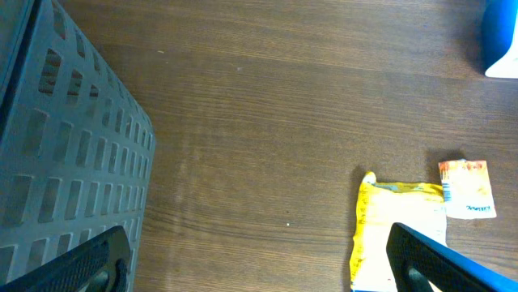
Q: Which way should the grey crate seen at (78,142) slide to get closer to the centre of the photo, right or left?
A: Right.
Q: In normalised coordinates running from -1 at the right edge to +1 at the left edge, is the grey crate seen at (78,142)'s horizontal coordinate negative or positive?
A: Positive.
